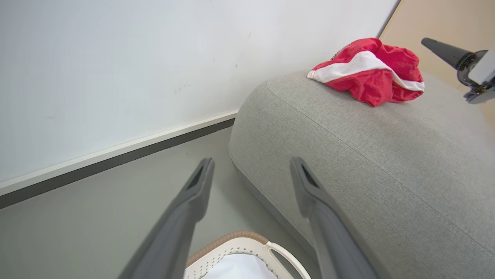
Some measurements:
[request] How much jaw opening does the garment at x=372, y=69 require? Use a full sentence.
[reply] The garment at x=372, y=69 measures 114 millimeters across.
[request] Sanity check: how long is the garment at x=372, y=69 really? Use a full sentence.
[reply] At its longest, the garment at x=372, y=69 measures roughly 192 millimeters.
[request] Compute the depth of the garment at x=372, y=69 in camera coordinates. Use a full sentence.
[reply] Relative to the camera, the garment at x=372, y=69 sits at a depth of 340 millimeters.
